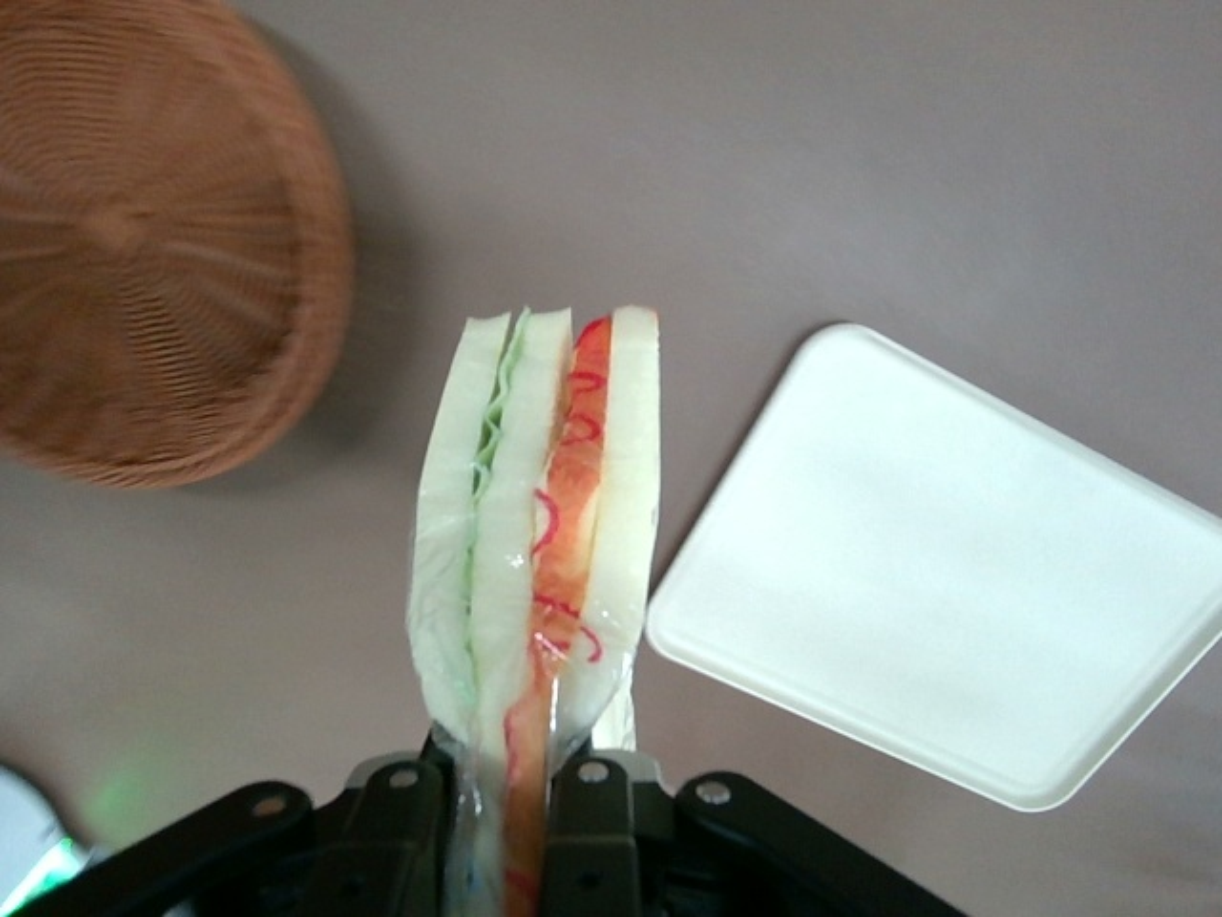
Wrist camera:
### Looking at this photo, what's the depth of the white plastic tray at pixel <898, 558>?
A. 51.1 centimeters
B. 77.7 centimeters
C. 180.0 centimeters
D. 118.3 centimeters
A

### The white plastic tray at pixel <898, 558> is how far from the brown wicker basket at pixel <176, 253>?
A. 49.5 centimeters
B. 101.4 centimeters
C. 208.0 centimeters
A

